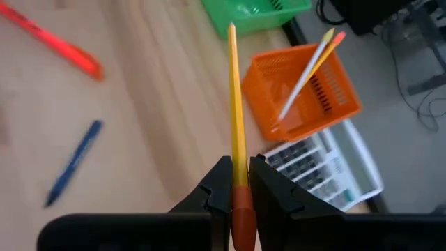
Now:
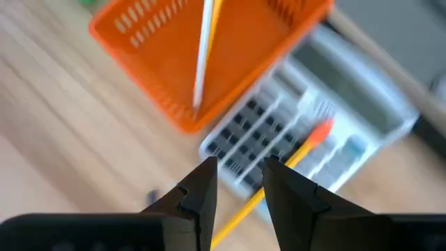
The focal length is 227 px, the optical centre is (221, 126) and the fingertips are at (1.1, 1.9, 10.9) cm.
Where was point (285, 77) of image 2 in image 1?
[323, 138]
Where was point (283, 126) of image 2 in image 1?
[315, 165]
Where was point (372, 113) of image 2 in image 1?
[361, 178]
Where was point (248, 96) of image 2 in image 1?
[301, 139]
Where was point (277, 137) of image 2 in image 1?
[309, 170]
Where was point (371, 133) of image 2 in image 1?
[357, 190]
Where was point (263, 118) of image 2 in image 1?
[305, 155]
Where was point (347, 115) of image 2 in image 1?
[349, 174]
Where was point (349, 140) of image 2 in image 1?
[346, 191]
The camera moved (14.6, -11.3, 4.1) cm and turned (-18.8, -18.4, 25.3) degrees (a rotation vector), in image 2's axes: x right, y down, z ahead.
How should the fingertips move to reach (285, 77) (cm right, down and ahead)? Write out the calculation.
Match in image 1: (323, 138)
Lens distortion: small
Corrected for the turn = (323, 138) rotated by (18.8, 18.4, -25.3) degrees = (416, -24)
Shift in x = 416 - 285 = 131 px
Pixels from centre = 416 - 221 = 195 px
Depth = (focal length · move right - pixels from centre · move ahead) / shift = (227 · 14.6 - 195 · 4.1) / 131 = (3314.2 - 799.5) / 131 = 2514.7 / 131 = 19.2 cm
Right of the camera = (x - centre x) · depth / focal length = (285 - 221) · 19.2 / 227 = 5.4 cm
Down from the camera = (y - centre y) · depth / focal length = (77 - 126) · 19.2 / 227 = -4.1 cm
Offset = (right, down, depth) - fingertips = (5.4, -4.1, 19.2) - (1.1, 1.9, 10.9) = (4.3, -6.0, 8.3) cm
If I closed now, would that point be between the fingertips? no
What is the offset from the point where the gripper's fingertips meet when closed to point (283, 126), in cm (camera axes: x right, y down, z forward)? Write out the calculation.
Match in image 1: (315, 165)
Lens distortion: small
Corrected for the turn = (315, 165) rotated by (18.8, 18.4, -25.3) degrees = (413, 17)
Shift in x = 413 - 283 = 130 px
Pixels from centre = 413 - 221 = 192 px
Depth = (focal length · move right - pixels from centre · move ahead) / shift = (227 · 14.6 - 192 · 4.1) / 130 = (3314.2 - 787.2) / 130 = 2527 / 130 = 19.4 cm
Right of the camera = (x - centre x) · depth / focal length = (283 - 221) · 19.4 / 227 = 5.3 cm
Down from the camera = (y - centre y) · depth / focal length = (126 - 126) · 19.4 / 227 = 0.0 cm
Offset = (right, down, depth) - fingertips = (5.3, 0.0, 19.4) - (1.1, 1.9, 10.9) = (4.2, -1.9, 8.5) cm
If I closed now, would that point be between the fingertips? no
